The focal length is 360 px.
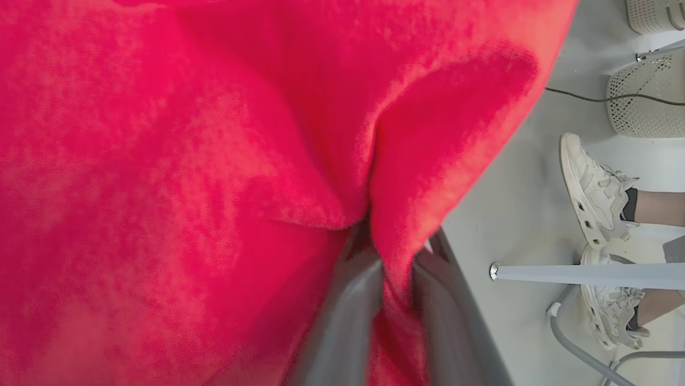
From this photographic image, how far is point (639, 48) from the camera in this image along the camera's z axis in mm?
1070

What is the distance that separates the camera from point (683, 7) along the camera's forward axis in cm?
89.2

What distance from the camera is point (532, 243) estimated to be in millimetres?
769

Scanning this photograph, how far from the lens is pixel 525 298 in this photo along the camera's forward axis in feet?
2.58

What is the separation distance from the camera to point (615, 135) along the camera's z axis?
99.7cm

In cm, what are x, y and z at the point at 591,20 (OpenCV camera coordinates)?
(70.4, -48.8, 91.6)

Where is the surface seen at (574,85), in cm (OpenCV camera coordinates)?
(60.7, -28.0, 86.7)

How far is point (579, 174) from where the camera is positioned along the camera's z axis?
66.4 cm

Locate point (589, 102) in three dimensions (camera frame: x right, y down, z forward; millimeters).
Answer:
(689, -252, 923)

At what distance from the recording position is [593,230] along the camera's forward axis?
68.0cm

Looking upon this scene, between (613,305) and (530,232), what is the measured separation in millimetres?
304

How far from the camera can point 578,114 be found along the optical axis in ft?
2.91

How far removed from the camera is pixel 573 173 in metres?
0.67
